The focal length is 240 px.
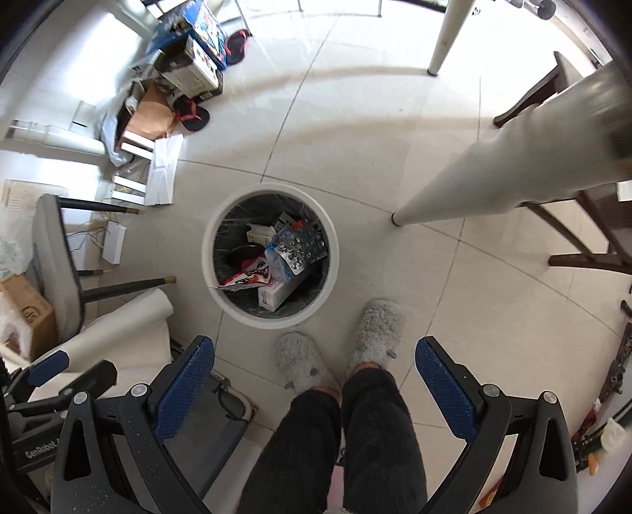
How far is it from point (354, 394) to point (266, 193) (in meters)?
0.44

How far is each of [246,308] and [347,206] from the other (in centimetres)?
38.1

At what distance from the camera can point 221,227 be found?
43.8 centimetres

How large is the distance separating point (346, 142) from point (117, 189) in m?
0.76

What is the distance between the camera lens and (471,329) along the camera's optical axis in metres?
0.61

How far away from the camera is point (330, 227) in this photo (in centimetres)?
38.6

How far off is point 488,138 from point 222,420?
120.6 cm

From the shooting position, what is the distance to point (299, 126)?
0.65 m

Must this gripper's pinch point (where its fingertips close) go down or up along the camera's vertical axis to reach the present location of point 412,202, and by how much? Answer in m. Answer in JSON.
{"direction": "up", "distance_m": 0.155}

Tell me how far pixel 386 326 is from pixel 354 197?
0.35 meters

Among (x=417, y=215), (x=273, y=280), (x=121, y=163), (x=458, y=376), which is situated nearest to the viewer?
(x=458, y=376)

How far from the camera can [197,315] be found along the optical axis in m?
0.74

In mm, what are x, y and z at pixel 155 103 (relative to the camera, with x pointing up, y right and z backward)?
(592, -572, -593)

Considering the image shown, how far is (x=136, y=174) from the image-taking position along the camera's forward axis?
2.435 ft

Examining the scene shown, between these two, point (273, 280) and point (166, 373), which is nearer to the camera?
point (166, 373)

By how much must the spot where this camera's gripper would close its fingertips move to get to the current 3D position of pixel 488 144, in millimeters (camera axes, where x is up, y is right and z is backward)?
(137, 142, -14)

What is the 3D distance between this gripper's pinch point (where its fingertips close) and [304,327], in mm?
569

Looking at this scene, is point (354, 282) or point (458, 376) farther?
point (354, 282)

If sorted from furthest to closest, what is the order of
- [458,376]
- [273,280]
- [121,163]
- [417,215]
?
1. [121,163]
2. [273,280]
3. [417,215]
4. [458,376]

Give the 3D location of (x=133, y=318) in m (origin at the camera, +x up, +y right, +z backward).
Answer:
(-0.134, -0.483, -0.512)

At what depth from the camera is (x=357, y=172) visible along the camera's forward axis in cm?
63.3

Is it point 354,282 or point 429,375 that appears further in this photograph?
point 354,282

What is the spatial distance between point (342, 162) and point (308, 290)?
1.244 feet

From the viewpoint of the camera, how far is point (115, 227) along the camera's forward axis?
2.415 feet

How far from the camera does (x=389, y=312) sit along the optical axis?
0.60 metres

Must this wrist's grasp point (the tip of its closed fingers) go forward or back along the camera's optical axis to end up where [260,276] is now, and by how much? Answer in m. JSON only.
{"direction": "forward", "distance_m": 0.334}

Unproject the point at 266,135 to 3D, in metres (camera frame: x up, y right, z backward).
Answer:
(0.407, -0.146, -0.665)
